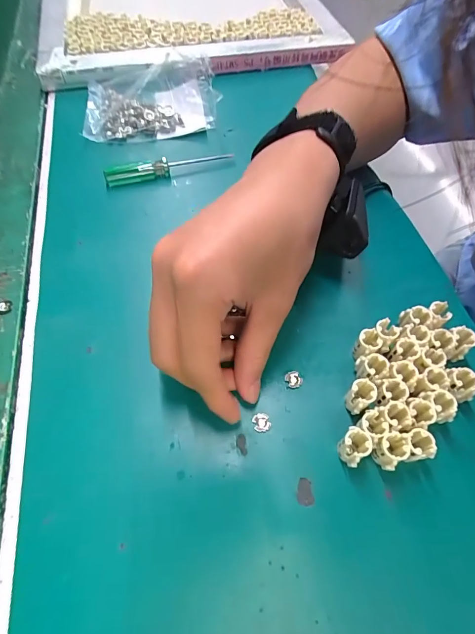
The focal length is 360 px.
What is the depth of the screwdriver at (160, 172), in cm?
32.9
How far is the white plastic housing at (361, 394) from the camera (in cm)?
21.6
